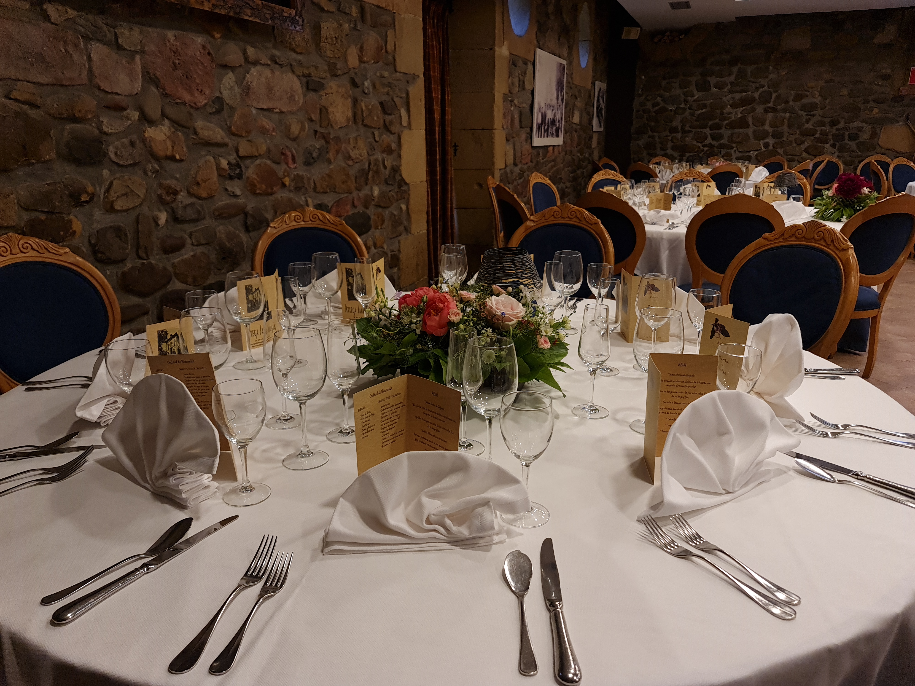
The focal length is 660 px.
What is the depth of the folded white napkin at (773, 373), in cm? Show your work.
Opposite edges: (773, 314), (781, 418)
Real size ≈ 19.2 cm
Apparent size = √((781 - 773)² + (418 - 314)²) = 104 px
Depth = focal length × real size / apparent size = 660 × 19.2 / 104 = 121.8 cm
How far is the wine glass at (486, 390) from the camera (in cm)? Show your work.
Opposite edges: (489, 335), (489, 459)
Real size ≈ 18.6 cm
Apparent size = 459 - 335 = 124 px
Depth = focal length × real size / apparent size = 660 × 18.6 / 124 = 99.0 cm
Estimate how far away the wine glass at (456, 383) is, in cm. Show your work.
Opposite edges: (457, 327), (467, 453)
Real size ≈ 20.6 cm
Apparent size = √((467 - 457)² + (453 - 327)²) = 126 px
Depth = focal length × real size / apparent size = 660 × 20.6 / 126 = 107.9 cm
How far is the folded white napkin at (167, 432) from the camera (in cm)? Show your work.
Opposite edges: (128, 396), (215, 492)
Real size ≈ 19.5 cm
Apparent size = √((215 - 128)² + (492 - 396)²) = 130 px
Depth = focal length × real size / apparent size = 660 × 19.5 / 130 = 99.0 cm
